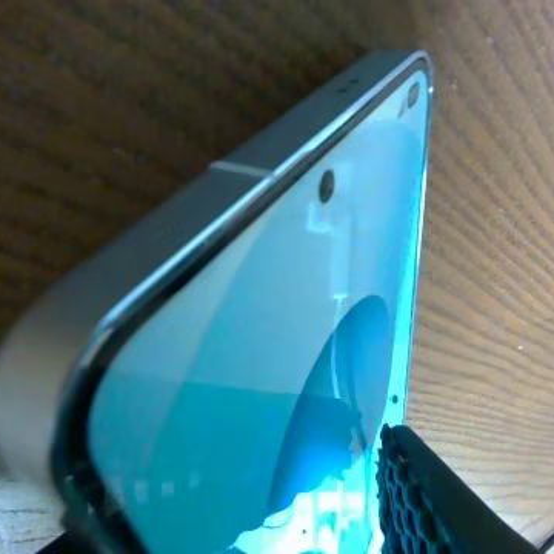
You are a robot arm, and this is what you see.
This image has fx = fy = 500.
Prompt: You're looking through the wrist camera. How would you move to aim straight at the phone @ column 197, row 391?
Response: left: 1.1 cm and up: 3.0 cm

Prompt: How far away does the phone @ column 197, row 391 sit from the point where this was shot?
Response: 6.5 cm

